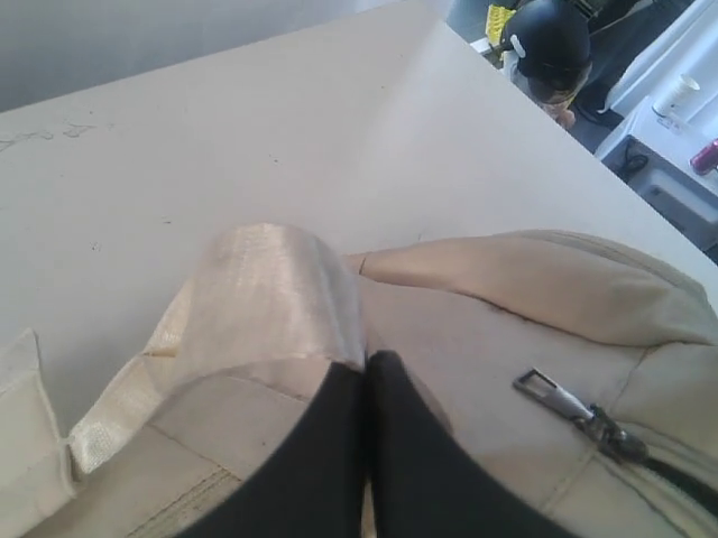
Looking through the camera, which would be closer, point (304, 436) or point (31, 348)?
point (304, 436)

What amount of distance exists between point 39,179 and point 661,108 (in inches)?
137.97

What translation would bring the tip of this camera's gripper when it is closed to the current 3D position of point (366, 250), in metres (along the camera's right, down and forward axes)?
(0.006, -0.026, 0.365)

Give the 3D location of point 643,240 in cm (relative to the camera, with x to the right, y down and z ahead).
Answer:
(31.7, -0.4, 61.7)

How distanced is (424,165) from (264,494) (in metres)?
0.537

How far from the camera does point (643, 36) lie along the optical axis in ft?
10.110

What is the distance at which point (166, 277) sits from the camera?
40.9 centimetres

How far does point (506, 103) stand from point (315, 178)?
326mm

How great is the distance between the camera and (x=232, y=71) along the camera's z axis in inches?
23.14

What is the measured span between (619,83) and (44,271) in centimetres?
351.7

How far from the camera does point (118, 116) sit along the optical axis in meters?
0.496

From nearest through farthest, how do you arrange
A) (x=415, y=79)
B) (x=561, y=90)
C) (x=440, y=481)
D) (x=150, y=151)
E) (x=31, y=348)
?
(x=440, y=481), (x=31, y=348), (x=150, y=151), (x=415, y=79), (x=561, y=90)

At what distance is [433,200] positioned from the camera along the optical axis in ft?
1.825

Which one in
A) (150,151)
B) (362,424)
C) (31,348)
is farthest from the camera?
(150,151)

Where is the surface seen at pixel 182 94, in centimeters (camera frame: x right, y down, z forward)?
(-17.0, -14.6, 54.2)

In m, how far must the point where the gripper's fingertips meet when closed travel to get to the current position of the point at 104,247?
0.345

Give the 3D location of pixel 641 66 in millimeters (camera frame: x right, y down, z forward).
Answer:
(1618, -1010, 3180)

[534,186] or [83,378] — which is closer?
[83,378]

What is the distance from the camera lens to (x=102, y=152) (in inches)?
18.23

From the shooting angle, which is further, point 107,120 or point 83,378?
point 107,120

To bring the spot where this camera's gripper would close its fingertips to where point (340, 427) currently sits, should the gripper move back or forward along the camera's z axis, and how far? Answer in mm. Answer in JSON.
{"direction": "back", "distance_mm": 35}

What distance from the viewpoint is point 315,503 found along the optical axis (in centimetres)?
6.5

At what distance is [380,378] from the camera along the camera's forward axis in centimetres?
10.2

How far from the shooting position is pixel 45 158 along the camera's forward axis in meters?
0.439

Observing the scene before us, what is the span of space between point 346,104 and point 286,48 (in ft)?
0.346

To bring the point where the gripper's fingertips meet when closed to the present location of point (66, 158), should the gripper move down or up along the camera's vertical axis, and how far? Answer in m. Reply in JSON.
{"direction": "up", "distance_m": 0.100}
